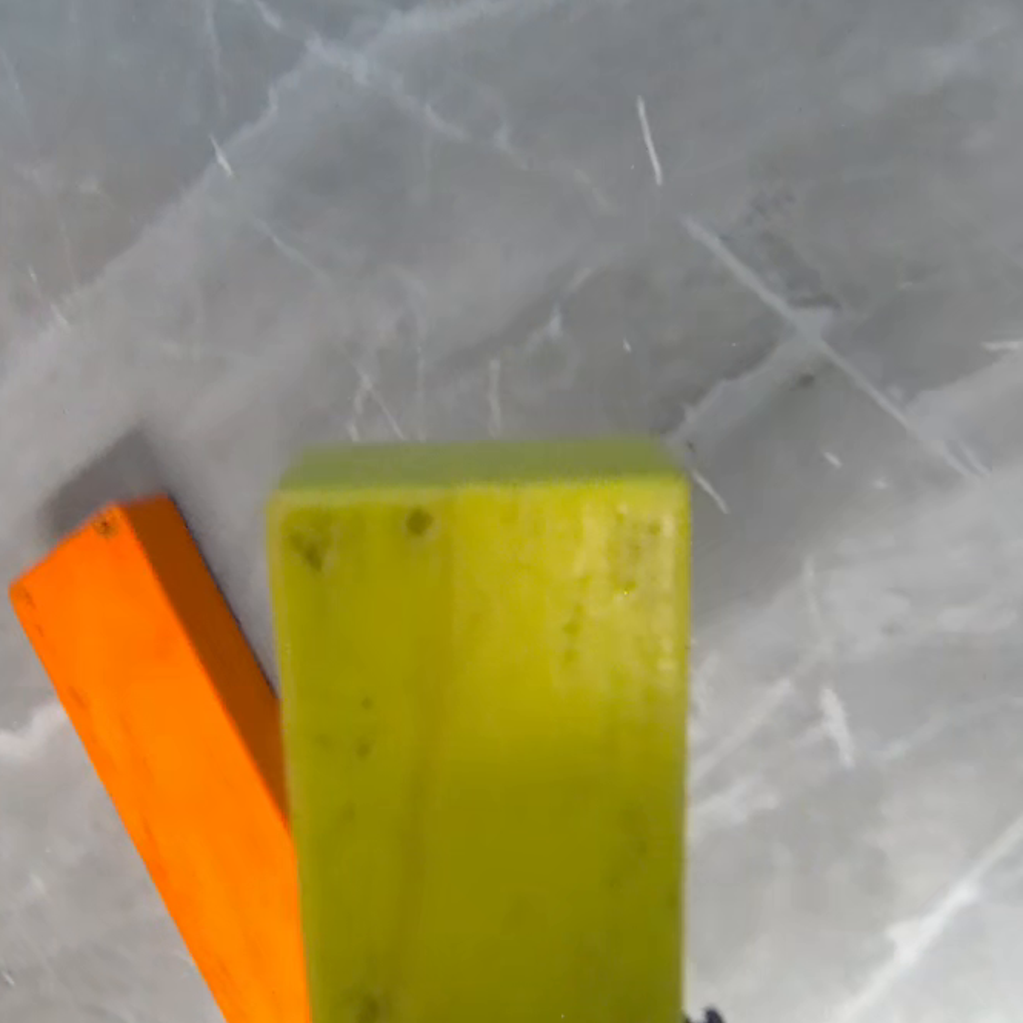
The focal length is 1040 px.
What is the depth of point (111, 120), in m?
0.177
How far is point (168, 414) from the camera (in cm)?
18.0
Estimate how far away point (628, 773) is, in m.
0.074
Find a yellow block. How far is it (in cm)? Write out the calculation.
Pixel: (482, 574)
Edges: (305, 946), (680, 946)
Span in pixels = 680 - 305 = 375 px
Physical span ≈ 2.7 cm
Distance from the camera = focal length · physical span / span in pixels = 1040 · 2.7 / 375 = 7.5 cm
